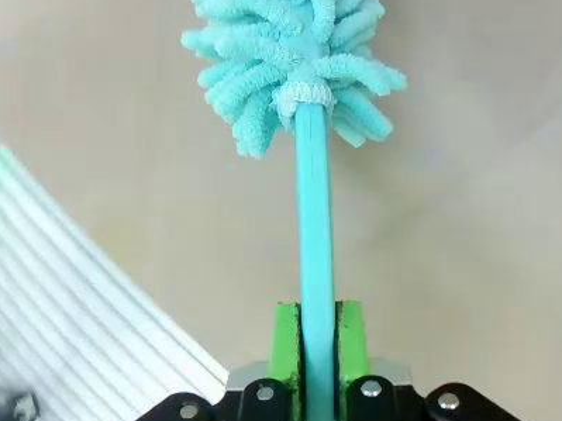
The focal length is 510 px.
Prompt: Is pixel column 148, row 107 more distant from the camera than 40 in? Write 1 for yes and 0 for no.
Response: 0

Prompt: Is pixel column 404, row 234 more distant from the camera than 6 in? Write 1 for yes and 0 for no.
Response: 1

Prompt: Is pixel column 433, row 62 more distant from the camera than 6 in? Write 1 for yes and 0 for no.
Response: 1

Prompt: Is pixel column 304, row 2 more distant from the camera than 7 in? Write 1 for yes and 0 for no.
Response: 0

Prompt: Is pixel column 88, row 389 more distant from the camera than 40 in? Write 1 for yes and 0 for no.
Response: 0

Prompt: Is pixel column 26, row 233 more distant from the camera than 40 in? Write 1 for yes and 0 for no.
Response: 0

